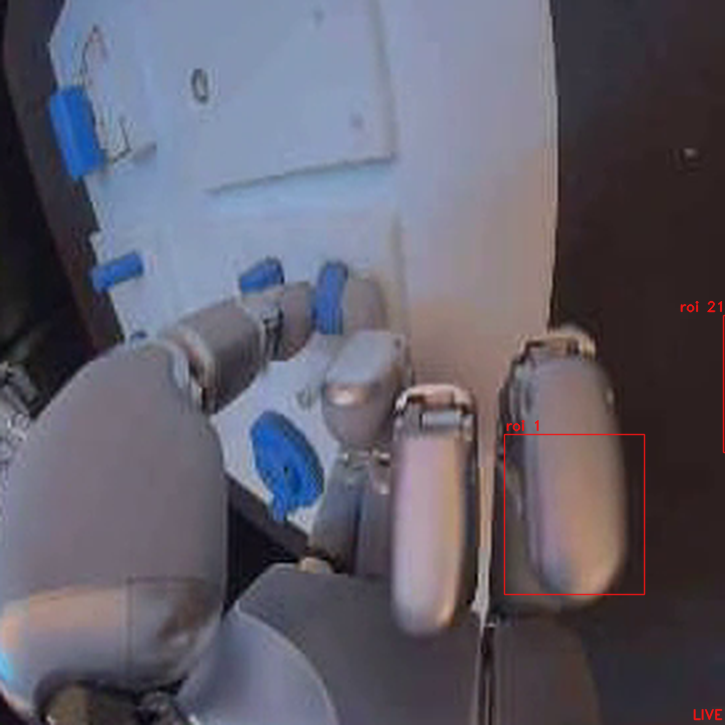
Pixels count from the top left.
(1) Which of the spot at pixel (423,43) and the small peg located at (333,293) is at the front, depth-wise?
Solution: spot at pixel (423,43)
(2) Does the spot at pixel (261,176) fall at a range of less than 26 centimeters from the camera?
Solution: yes
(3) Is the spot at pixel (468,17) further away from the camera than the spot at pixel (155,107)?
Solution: no
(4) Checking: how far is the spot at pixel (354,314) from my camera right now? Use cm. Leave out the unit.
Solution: 12.7
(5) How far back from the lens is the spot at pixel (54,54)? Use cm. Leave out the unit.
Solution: 19.6
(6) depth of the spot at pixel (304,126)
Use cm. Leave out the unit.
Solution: 11.7
